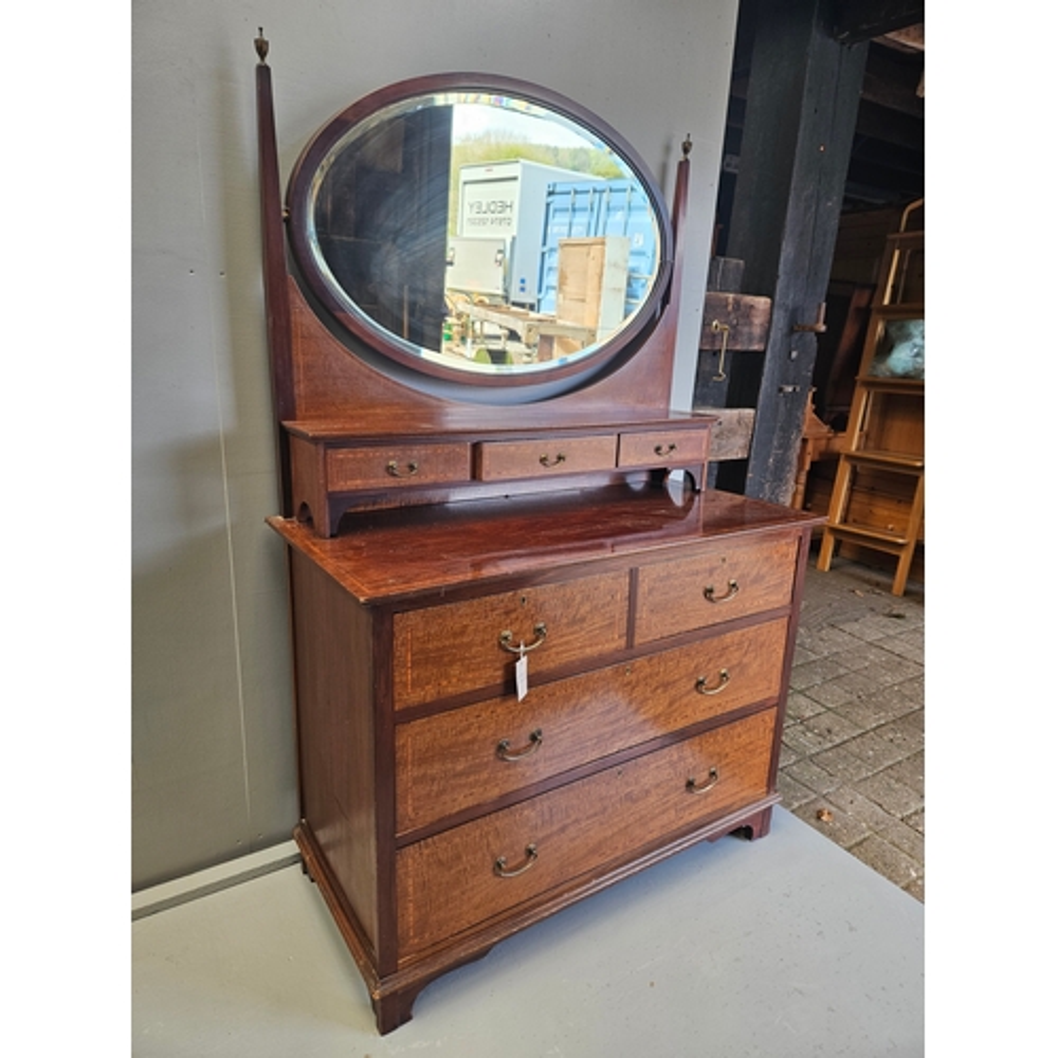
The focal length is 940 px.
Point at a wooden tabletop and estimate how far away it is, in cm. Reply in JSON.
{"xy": [519, 536], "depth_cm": 170.2}
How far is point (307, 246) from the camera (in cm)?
169.0
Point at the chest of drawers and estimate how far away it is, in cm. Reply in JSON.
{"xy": [546, 741], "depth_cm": 168.8}
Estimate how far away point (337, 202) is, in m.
1.700
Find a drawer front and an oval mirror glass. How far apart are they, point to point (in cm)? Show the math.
Drawer front: pixel (578, 722), depth ≈ 171.8 cm
Oval mirror glass: pixel (479, 231), depth ≈ 180.9 cm
Offset across the image ≈ 94.1 cm
Depth offset = 180.9 - 171.8 = 9.1 cm
Total distance = √(offset across the image² + depth offset²) = √(94.1² + 9.1²) = 94.5 cm
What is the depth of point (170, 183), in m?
1.609
